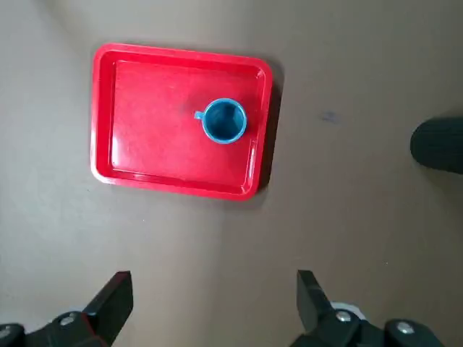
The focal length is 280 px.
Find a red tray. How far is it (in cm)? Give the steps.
Position in the image: (150, 144)
Endpoints: (91, 111), (265, 131)
Size in the image = √((265 − 91)² + (131 − 111)²) = 175 px
True size ≈ 33.2 cm
Distance from the camera = focal length × true size / size in the image = 280 × 33.2 / 175 = 53.1 cm
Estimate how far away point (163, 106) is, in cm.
55.1
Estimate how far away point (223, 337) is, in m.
0.628
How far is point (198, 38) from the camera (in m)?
0.525
